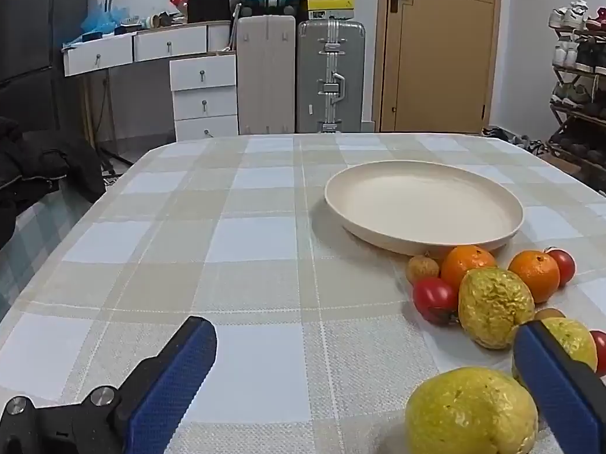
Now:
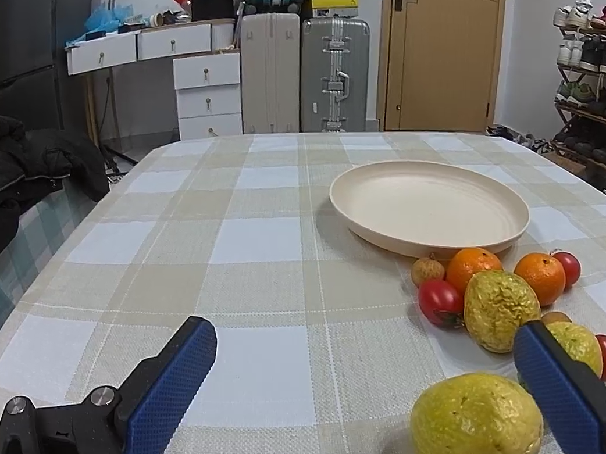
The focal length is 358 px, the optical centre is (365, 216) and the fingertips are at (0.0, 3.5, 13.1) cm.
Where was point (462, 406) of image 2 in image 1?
[457, 400]
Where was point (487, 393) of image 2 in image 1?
[480, 386]
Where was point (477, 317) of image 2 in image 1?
[471, 313]
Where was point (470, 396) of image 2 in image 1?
[464, 389]
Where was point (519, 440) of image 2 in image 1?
[513, 434]
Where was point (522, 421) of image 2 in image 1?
[516, 414]
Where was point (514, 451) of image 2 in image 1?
[509, 444]
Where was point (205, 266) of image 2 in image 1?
[201, 265]
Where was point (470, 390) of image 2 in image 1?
[464, 384]
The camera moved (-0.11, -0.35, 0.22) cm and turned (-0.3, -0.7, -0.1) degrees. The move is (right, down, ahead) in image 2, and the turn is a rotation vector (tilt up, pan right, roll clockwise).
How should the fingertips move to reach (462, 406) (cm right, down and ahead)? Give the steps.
In image 1: (457, 400)
Lens distortion: too large to triangulate
Depth ≈ 14.2 cm
Right of the camera ≈ 4.4 cm
Down from the camera ≈ 8.7 cm
Offset = (right, down, depth) − fingertips = (4.4, 8.7, 14.2) − (0.0, 3.5, 13.1) = (4.4, 5.2, 1.1) cm
Would the fingertips close on that exact spot? no
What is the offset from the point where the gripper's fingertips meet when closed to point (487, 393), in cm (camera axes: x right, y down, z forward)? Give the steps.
In image 1: (480, 386)
Lens distortion: too large to triangulate
Depth ≈ 14.3 cm
Right of the camera ≈ 5.6 cm
Down from the camera ≈ 8.1 cm
Offset = (right, down, depth) − fingertips = (5.6, 8.1, 14.3) − (0.0, 3.5, 13.1) = (5.6, 4.6, 1.2) cm
Would the fingertips close on that exact spot? no
